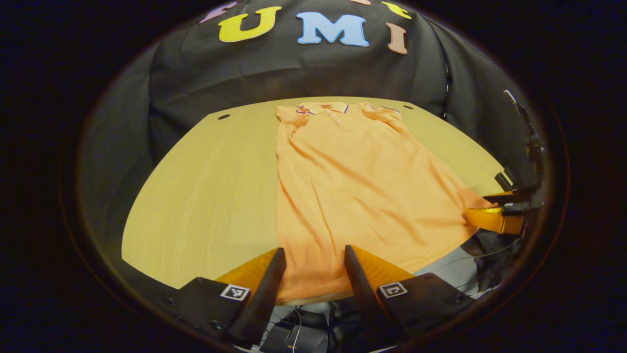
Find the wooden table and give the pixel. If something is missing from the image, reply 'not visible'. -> column 205, row 186
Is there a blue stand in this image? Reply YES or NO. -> NO
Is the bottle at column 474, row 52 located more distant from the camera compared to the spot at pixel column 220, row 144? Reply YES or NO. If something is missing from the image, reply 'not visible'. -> not visible
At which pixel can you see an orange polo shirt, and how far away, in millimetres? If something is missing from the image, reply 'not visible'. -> column 352, row 181, 228 mm
